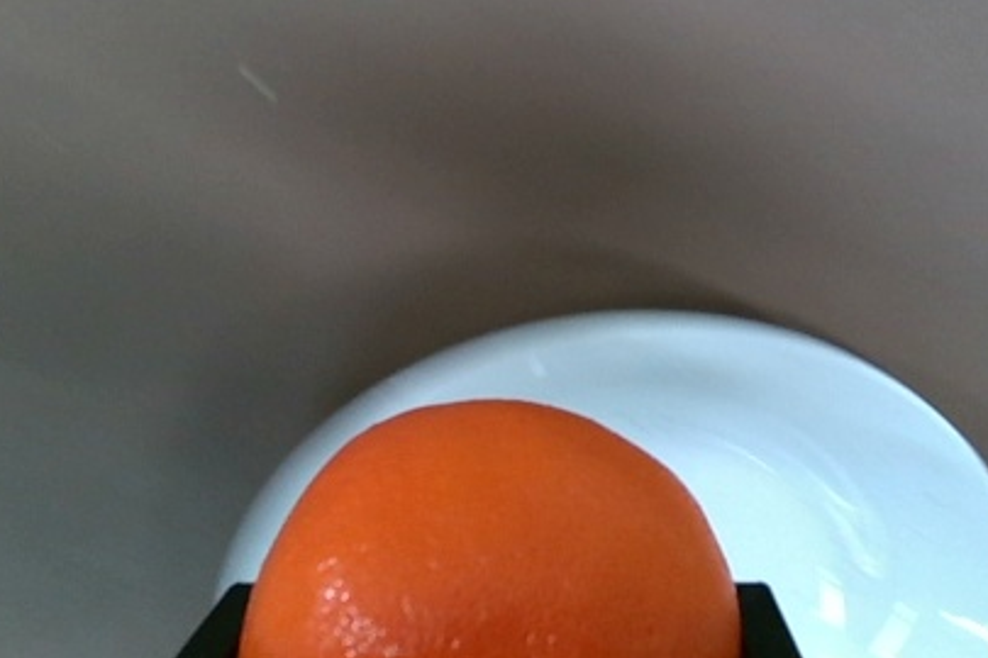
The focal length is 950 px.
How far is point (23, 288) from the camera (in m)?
0.241
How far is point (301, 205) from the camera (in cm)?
23.8
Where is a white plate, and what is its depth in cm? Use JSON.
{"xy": [840, 493], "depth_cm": 27.1}
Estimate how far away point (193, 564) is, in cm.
28.1
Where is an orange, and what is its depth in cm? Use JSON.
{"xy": [494, 627], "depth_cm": 11.3}
